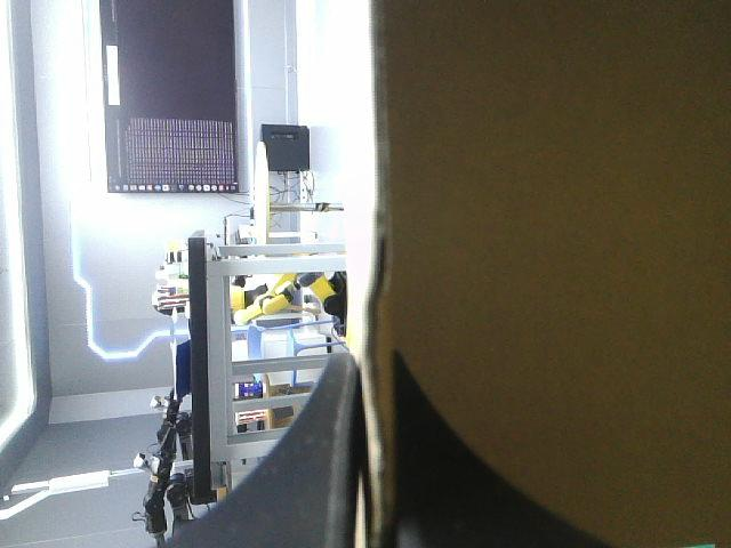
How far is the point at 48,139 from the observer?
5.840 meters

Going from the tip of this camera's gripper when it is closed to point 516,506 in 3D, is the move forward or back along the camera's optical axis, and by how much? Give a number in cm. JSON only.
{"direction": "back", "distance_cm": 5.5}

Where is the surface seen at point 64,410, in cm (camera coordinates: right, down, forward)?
(-311.2, 173.0, 599.3)

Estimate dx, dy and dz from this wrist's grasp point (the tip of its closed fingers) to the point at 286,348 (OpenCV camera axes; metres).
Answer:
(-0.663, 0.878, 4.871)

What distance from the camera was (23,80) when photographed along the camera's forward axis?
18.340 ft

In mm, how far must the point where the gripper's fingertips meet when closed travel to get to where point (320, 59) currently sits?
5693

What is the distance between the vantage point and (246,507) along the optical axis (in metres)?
0.066

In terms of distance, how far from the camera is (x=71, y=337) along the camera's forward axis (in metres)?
6.084

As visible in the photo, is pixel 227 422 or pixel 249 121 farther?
pixel 249 121

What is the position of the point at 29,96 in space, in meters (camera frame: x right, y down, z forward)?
(-3.299, -1.491, 5.678)

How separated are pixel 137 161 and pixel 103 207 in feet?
1.973

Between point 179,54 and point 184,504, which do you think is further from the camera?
point 179,54

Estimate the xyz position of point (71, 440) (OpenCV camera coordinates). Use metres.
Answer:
(-2.847, 1.913, 5.614)

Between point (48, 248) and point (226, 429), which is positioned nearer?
point (226, 429)

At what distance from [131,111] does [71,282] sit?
1920mm

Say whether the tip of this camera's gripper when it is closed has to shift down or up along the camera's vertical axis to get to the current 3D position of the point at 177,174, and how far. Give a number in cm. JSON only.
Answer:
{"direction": "up", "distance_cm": 81.2}

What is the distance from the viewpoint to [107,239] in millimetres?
6060

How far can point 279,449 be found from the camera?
81 mm

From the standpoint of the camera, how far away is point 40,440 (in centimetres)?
566.0

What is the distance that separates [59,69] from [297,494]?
672.9 cm

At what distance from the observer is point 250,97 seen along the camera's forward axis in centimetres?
621.8

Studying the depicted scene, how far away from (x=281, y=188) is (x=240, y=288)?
2.889 meters

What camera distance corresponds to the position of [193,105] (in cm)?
609.9

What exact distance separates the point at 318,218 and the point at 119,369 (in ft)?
9.214

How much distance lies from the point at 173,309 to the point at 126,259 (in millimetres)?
3875
